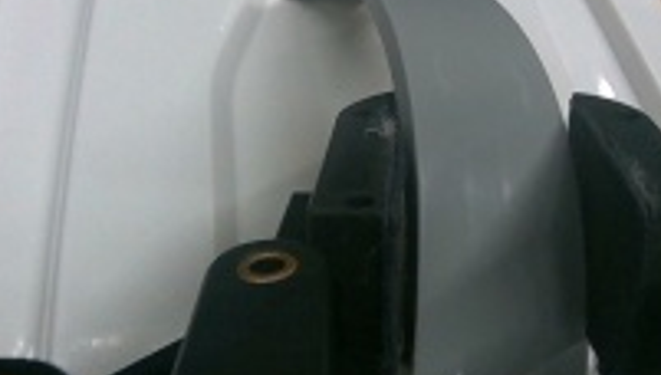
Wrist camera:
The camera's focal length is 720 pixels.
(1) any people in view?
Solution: no, none visible
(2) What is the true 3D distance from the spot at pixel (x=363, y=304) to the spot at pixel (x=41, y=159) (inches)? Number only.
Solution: 2.6
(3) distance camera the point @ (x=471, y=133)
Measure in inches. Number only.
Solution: 3.3
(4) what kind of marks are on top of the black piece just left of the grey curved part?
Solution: pale scuff marks
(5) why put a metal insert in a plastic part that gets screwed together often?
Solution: Metal threads resist wear and stripping better than plastic ones.
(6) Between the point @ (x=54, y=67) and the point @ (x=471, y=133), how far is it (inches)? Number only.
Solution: 3.3
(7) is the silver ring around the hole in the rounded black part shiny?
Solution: the ring is brass-coloured, not silver
